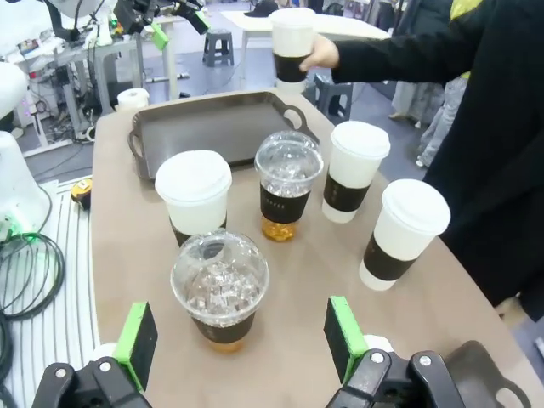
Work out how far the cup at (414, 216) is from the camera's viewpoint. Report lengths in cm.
32.5 cm

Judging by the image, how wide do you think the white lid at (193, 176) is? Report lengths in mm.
86 mm

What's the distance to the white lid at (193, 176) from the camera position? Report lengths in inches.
13.2 in

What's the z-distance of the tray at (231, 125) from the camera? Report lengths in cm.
72.4 cm

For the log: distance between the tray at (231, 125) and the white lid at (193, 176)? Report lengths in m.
0.425 m

